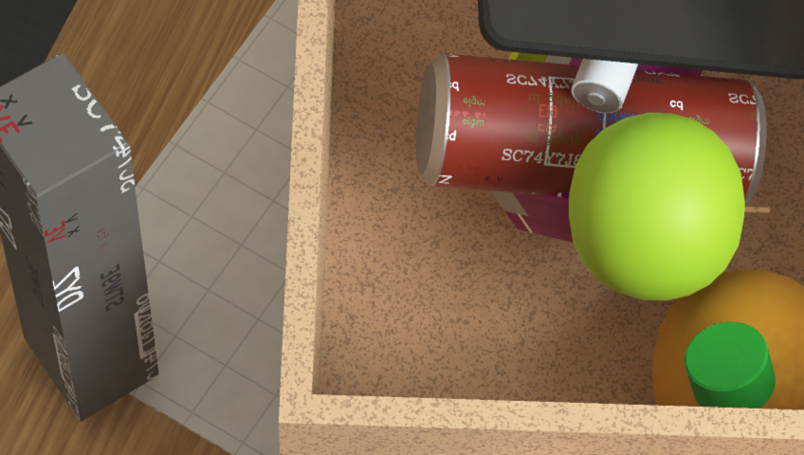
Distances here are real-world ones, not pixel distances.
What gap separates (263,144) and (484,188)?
12.7 centimetres

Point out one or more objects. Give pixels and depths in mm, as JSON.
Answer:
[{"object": "can", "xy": [551, 130], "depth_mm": 1117}]

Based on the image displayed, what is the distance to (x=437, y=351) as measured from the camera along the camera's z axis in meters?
1.177

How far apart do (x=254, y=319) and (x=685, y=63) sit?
0.212 m

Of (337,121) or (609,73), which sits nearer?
(609,73)

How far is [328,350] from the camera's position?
117.6 cm

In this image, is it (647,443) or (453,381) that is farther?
(453,381)

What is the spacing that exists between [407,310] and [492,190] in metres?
0.076

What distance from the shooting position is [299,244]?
101.1cm

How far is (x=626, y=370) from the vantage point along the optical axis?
3.855ft

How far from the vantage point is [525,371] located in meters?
1.174

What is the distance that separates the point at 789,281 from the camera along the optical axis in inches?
44.11

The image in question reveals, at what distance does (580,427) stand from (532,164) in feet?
0.549

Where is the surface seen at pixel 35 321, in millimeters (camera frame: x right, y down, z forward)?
(-145, 37, 1125)

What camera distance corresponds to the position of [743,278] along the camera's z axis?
1.116 meters

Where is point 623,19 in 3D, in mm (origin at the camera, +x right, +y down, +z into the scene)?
(86, -81, 1107)

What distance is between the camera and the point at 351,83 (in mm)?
1232

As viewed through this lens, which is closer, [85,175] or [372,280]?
[85,175]
